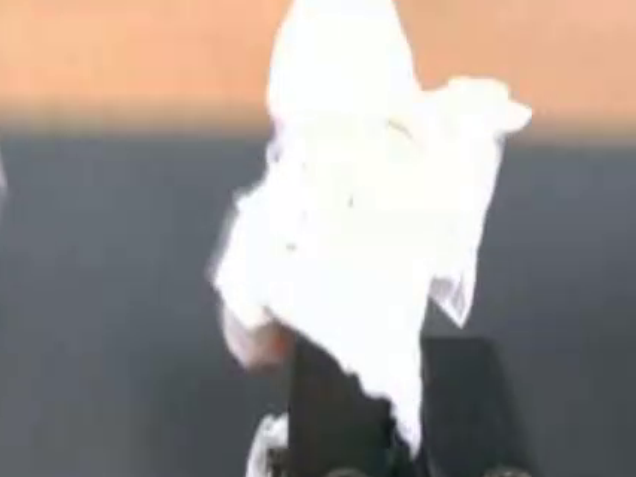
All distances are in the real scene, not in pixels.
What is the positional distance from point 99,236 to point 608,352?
0.539 feet

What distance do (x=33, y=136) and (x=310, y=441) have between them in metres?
0.19

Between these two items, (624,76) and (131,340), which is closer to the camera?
(131,340)

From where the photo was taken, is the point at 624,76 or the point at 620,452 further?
the point at 624,76

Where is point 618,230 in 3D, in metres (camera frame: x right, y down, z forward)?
(0.108, -0.002, 0.260)

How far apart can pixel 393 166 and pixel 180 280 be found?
0.369ft

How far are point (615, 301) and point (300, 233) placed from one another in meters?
0.15

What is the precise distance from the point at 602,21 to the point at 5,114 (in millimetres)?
272

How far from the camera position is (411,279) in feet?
0.40

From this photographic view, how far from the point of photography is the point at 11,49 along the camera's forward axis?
29.5cm

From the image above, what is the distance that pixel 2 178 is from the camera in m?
0.25

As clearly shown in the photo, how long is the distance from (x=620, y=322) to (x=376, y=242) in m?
0.14

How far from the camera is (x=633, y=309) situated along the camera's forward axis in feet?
0.78

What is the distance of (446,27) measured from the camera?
337 mm

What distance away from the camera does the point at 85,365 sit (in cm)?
20.4

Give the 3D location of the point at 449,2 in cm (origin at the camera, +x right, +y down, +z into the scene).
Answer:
(6.2, -8.3, 35.1)

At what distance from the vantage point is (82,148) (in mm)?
262

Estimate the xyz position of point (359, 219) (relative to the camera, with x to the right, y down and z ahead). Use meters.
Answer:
(0.007, -0.002, 0.126)

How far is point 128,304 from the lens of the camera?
0.718 ft

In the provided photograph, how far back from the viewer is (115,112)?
27.6cm
